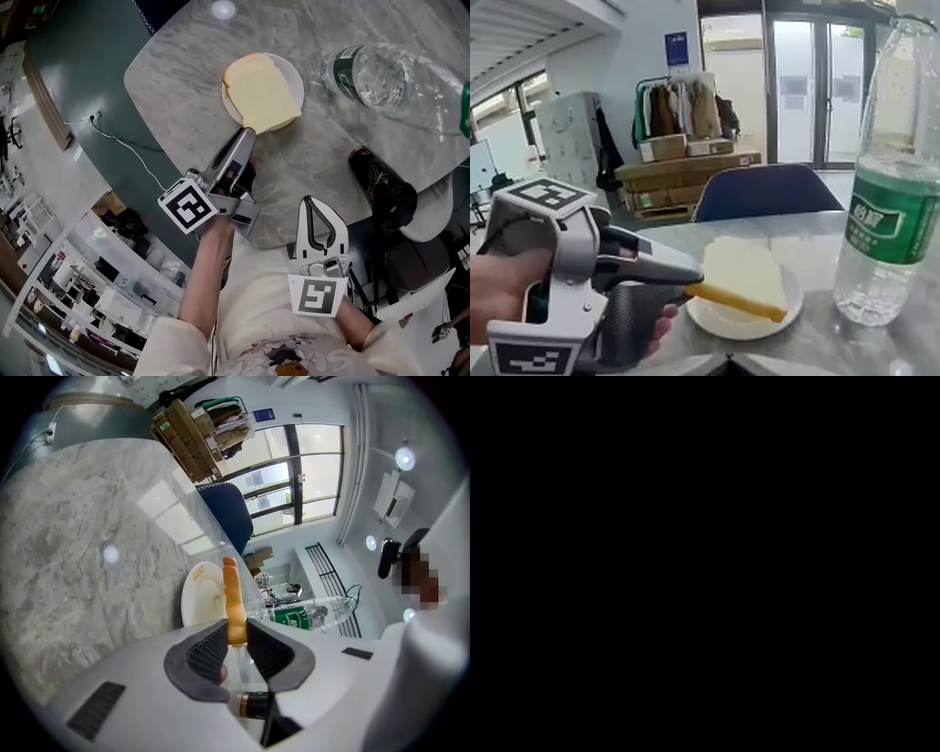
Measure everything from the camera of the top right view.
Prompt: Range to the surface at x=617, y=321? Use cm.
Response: Around 11.8 cm.

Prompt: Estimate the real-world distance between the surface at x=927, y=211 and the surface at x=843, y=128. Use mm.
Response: That's roughly 3592 mm.

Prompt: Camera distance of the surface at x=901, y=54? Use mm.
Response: Close to 152 mm.

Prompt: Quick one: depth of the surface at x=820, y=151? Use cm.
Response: 320.9 cm or so.

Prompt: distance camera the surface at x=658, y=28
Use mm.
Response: I'd say 2635 mm.

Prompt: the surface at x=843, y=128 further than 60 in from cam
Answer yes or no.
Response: yes

